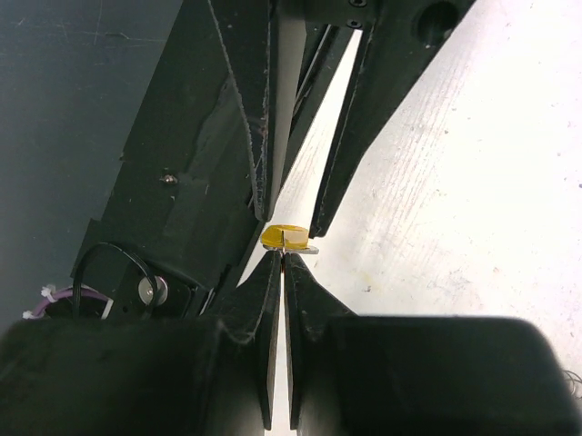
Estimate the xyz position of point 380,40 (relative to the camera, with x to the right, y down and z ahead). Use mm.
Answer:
(22, -42, 84)

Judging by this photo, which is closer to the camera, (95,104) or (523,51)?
(523,51)

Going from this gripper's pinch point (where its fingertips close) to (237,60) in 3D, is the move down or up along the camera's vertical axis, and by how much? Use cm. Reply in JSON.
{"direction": "up", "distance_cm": 6.0}

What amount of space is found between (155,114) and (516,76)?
0.32m

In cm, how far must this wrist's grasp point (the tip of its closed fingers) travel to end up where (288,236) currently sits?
1.1

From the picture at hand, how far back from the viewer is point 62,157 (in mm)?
357

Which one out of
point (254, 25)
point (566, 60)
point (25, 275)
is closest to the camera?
point (254, 25)

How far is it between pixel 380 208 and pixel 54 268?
0.33 metres

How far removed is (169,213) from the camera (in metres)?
0.34

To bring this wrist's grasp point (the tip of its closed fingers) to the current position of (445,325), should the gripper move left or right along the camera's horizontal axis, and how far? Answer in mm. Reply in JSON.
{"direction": "right", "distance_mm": 17}

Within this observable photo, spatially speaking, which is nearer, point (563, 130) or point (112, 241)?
point (563, 130)

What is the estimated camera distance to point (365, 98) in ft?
0.31

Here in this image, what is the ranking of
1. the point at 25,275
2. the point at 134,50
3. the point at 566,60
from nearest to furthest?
the point at 566,60
the point at 134,50
the point at 25,275

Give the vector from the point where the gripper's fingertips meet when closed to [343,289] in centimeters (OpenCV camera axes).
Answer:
(5.1, 4.5, 16.7)

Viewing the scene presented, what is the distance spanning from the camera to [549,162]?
28.7 cm

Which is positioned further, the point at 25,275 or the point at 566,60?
the point at 25,275

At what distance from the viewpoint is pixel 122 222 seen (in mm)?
347

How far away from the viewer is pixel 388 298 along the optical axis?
31.0 centimetres

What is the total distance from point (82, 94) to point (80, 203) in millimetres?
109

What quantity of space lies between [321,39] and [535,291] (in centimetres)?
27.9

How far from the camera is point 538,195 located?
288mm

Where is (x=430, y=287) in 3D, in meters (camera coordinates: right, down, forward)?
(0.121, 0.060, 0.304)

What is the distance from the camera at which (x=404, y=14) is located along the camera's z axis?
0.08 metres

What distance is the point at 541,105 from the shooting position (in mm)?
286

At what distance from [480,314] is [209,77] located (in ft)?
1.04

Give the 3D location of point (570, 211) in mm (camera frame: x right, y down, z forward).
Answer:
(227, -5, 285)

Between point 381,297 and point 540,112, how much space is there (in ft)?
0.66
